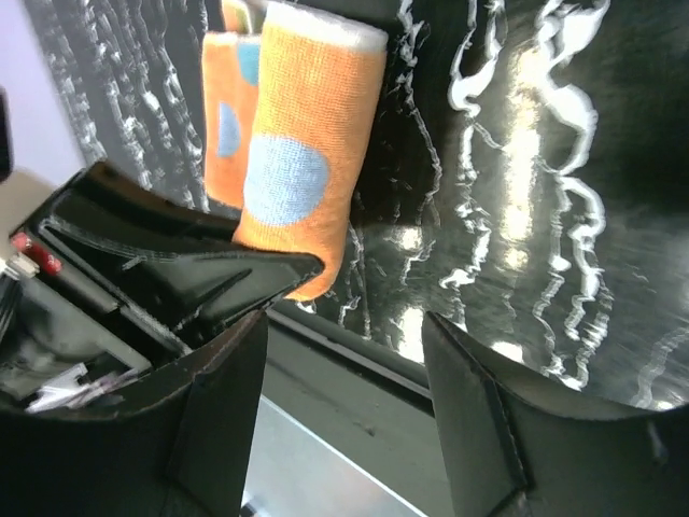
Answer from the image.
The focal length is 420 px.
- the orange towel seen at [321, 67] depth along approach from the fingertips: 7 centimeters.
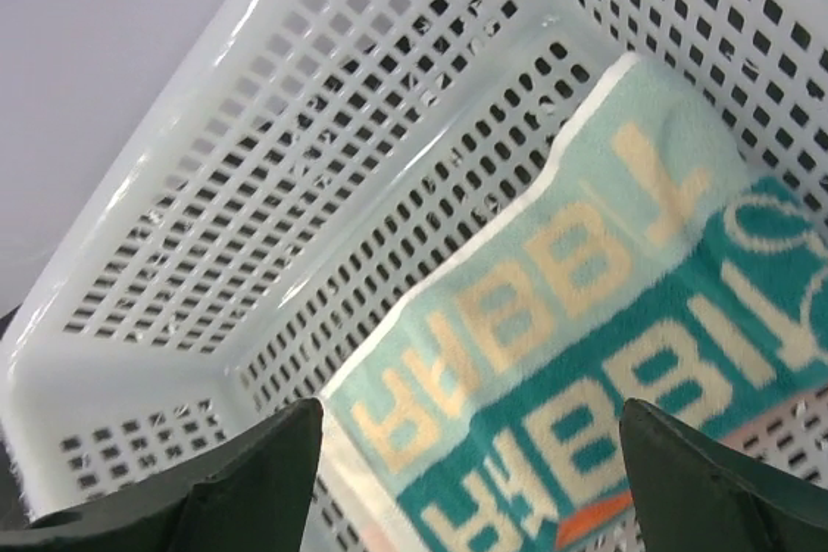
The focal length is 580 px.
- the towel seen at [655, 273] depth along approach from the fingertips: 8 centimeters.
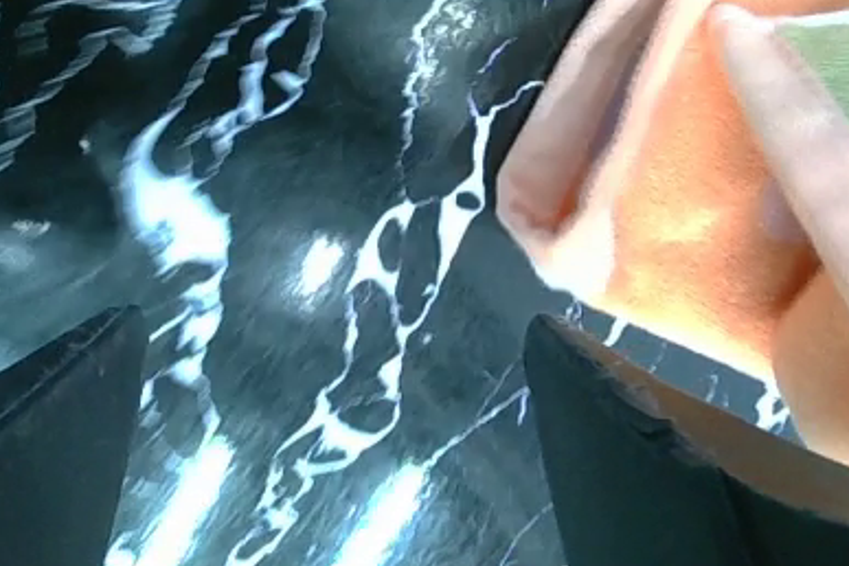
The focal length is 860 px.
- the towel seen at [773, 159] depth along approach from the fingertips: 4 centimeters.
